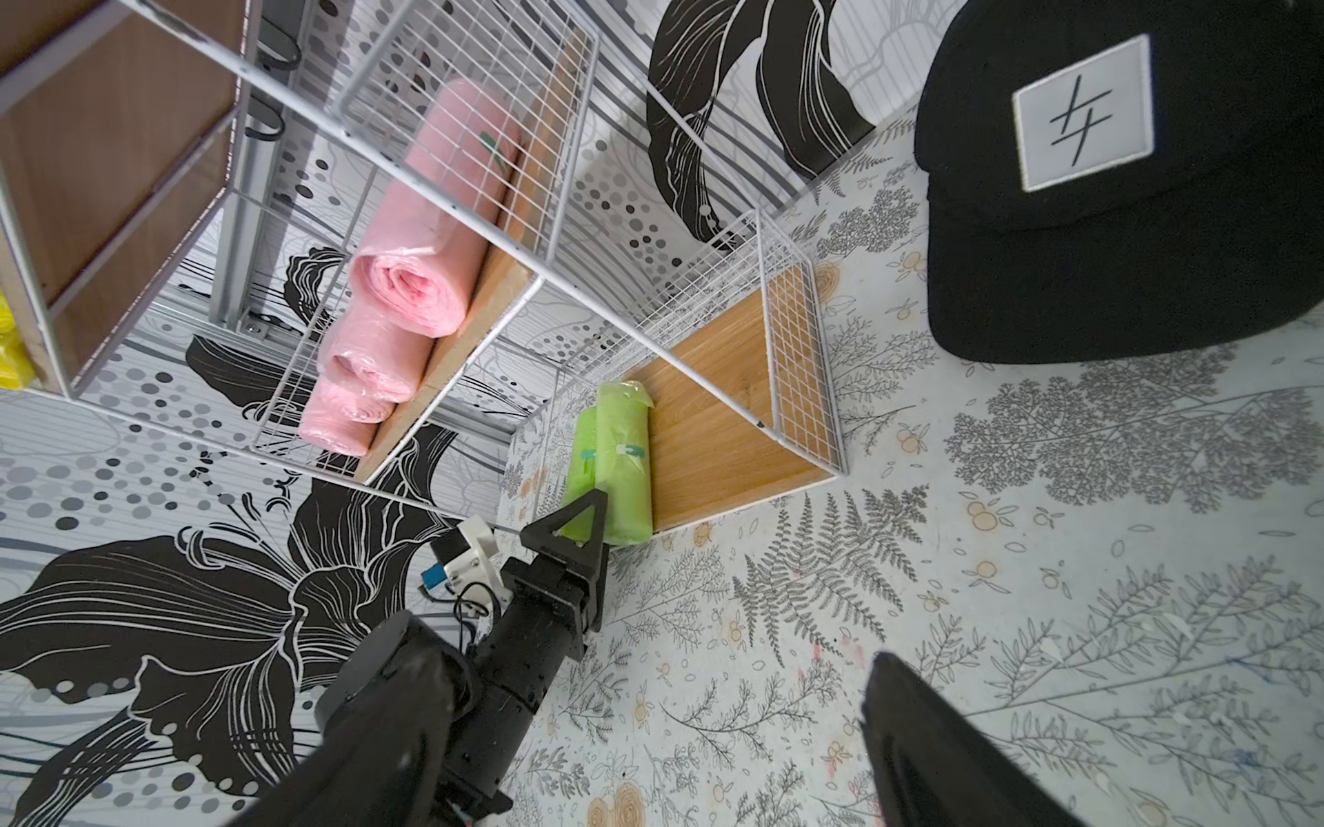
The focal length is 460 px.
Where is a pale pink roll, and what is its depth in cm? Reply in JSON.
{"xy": [369, 354], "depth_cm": 24.1}
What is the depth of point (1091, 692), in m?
0.205
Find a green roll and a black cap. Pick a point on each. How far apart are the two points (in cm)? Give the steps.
Green roll: pixel (623, 397), depth ≈ 48.7 cm
Black cap: pixel (1119, 127), depth ≈ 22.3 cm
Difference in the image plane ≈ 28.1 cm
Depth difference = 48.7 - 22.3 = 26.4 cm
Total distance = sqrt(difference in the image plane^2 + depth difference^2) = sqrt(28.1^2 + 26.4^2) = 38.6 cm
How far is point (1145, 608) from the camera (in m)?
0.202
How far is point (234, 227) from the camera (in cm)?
49.7
